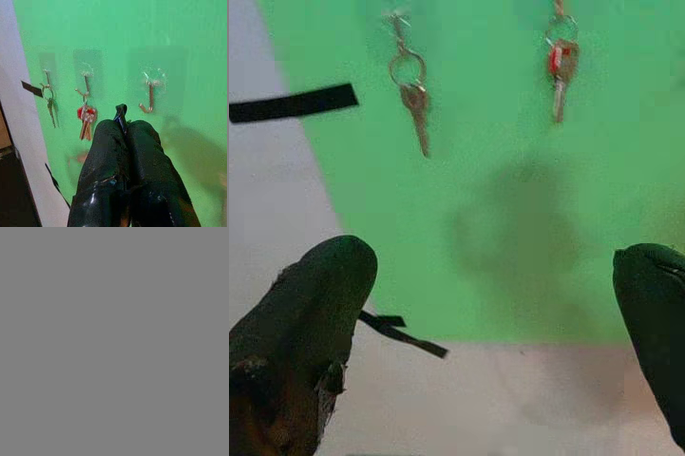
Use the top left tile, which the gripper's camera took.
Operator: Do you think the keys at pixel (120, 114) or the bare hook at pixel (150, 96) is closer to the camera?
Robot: the keys
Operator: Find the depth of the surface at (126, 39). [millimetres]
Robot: 160 millimetres
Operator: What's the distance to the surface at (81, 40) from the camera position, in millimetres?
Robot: 204 millimetres
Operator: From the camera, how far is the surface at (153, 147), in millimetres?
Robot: 74 millimetres
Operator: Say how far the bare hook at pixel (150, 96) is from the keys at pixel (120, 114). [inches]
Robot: 2.5 inches
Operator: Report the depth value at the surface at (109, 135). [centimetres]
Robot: 7.8 centimetres
